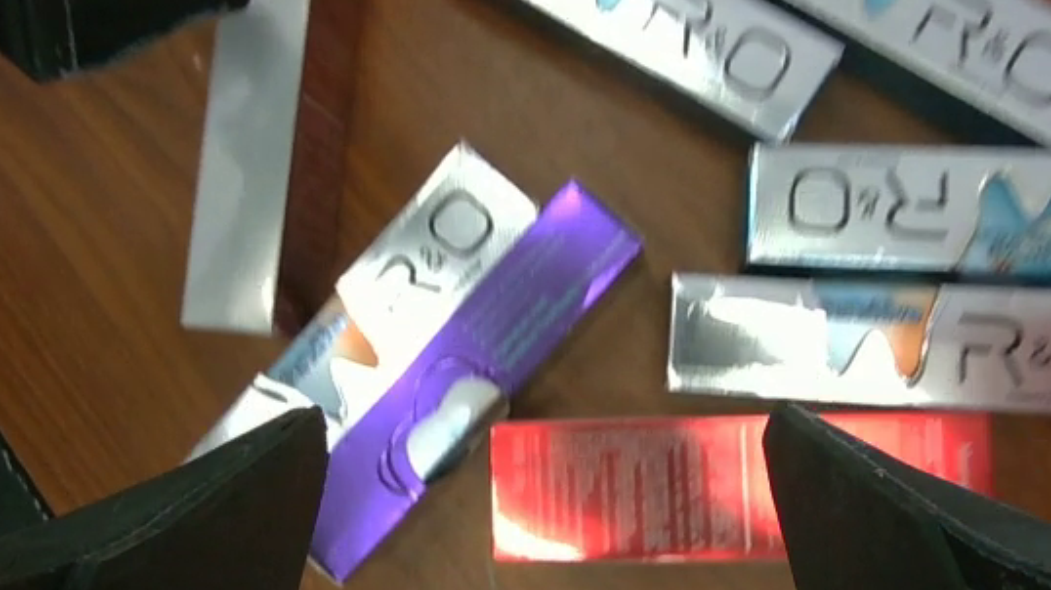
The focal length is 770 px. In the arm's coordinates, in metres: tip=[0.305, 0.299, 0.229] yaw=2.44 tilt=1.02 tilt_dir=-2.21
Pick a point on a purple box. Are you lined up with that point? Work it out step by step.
Purple box: at (432, 415)
Going straight down, the gripper lands at: (590, 429)
Offset right in the image: about -0.064 m
Offset up in the image: about 0.006 m
Image right, in the arm's axes = (cos(yaw), sin(yaw)) = (cos(2.44), sin(2.44)) = (-0.764, 0.645)
Image up, in the arm's axes = (-sin(yaw), cos(yaw)) = (-0.645, -0.764)
Move = offset right * image right + offset up * image up = -0.064 * (-0.764, 0.645) + 0.006 * (-0.645, -0.764) = (0.045, -0.046) m
Goal = tip + move = (0.305, 0.299) + (0.045, -0.046) = (0.350, 0.253) m
Length of the move = sqrt(0.045^2 + (-0.046)^2) = 0.064 m
Lined up (within 0.02 m)? 0.064 >= 0.02, so no
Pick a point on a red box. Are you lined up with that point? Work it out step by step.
Red box: at (620, 487)
Going straight down, the gripper lands at: (590, 429)
Offset right in the image: about 0.012 m
Offset up in the image: about -0.023 m
Image right, in the arm's axes = (cos(yaw), sin(yaw)) = (cos(2.44), sin(2.44)) = (-0.764, 0.645)
Image up, in the arm's axes = (-sin(yaw), cos(yaw)) = (-0.645, -0.764)
Move = offset right * image right + offset up * image up = 0.012 * (-0.764, 0.645) + (-0.023) * (-0.645, -0.764) = (0.006, 0.025) m
Goal = tip + move = (0.305, 0.299) + (0.006, 0.025) = (0.311, 0.324) m
Length of the move = sqrt(0.006^2 + 0.025^2) = 0.026 m
Lined up (within 0.02 m)? 0.026 >= 0.02, so no
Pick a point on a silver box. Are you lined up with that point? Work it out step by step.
Silver box: at (706, 38)
Going straight down, the gripper lands at: (590, 429)
Offset right in the image: about 0.049 m
Offset up in the image: about 0.158 m
Image right, in the arm's axes = (cos(yaw), sin(yaw)) = (cos(2.44), sin(2.44)) = (-0.764, 0.645)
Image up, in the arm's axes = (-sin(yaw), cos(yaw)) = (-0.645, -0.764)
Move = offset right * image right + offset up * image up = 0.049 * (-0.764, 0.645) + 0.158 * (-0.645, -0.764) = (-0.139, -0.089) m
Goal = tip + move = (0.305, 0.299) + (-0.139, -0.089) = (0.166, 0.210) m
Length of the move = sqrt((-0.139)^2 + (-0.089)^2) = 0.165 m
Lined up (within 0.02 m)? 0.165 >= 0.02, so no
